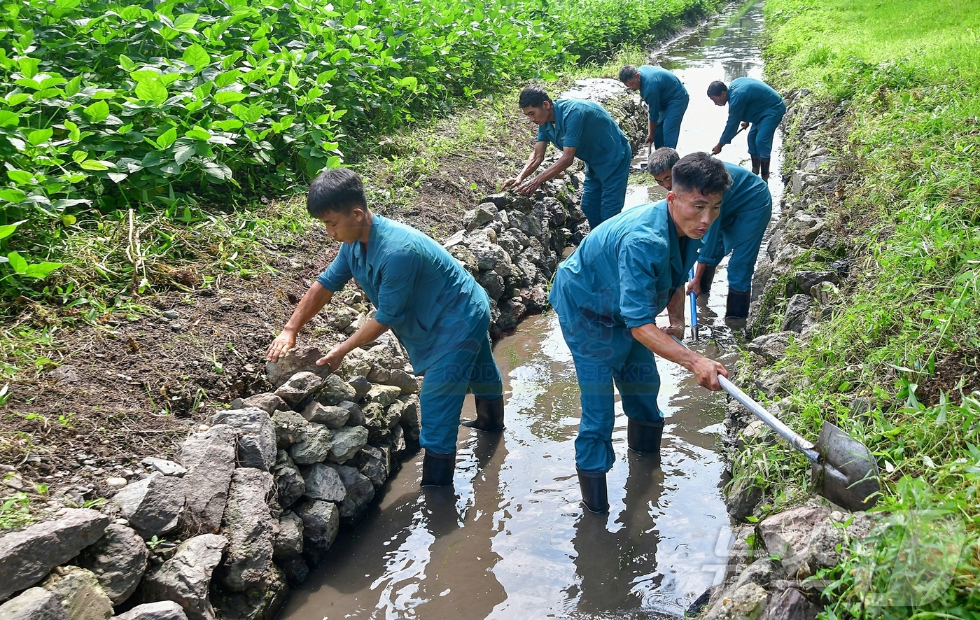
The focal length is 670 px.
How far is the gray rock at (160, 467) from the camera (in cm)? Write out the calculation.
Endpoints: (141, 460), (185, 473)
True span ≈ 21.9 cm
Span in pixels = √((185 − 141)² + (473 − 460)²) = 46 px
Depth = focal length × true span ÷ span in pixels = 670 × 21.9 ÷ 46 = 319.0 cm
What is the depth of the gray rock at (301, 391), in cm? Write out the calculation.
Endpoints: (284, 401), (315, 374)
True span ≈ 23.9 cm
Span in pixels = √((315 − 284)² + (401 − 374)²) = 41 px
Depth = focal length × true span ÷ span in pixels = 670 × 23.9 ÷ 41 = 390.6 cm
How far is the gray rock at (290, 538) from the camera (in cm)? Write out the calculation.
Endpoints: (289, 511), (287, 558)
True span ≈ 24.1 cm
Span in pixels = √((289 − 287)² + (558 − 511)²) = 47 px
Depth = focal length × true span ÷ span in pixels = 670 × 24.1 ÷ 47 = 343.6 cm
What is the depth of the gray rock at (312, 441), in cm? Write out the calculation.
Endpoints: (290, 446), (330, 446)
True span ≈ 22.9 cm
Span in pixels = 330 − 290 = 40 px
Depth = focal length × true span ÷ span in pixels = 670 × 22.9 ÷ 40 = 383.6 cm
